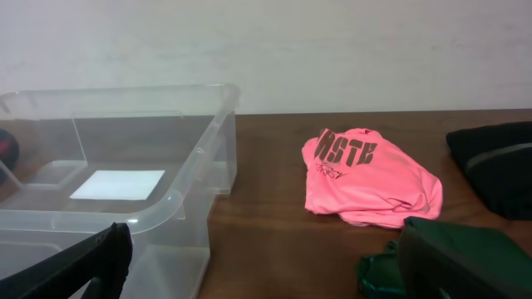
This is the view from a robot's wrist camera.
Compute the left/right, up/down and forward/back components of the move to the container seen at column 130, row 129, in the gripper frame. left 0.216 metres, then down 0.081 metres, then forward 0.330 metres
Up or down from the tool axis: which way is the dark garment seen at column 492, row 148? down
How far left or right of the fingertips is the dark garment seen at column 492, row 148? right 0.308 metres
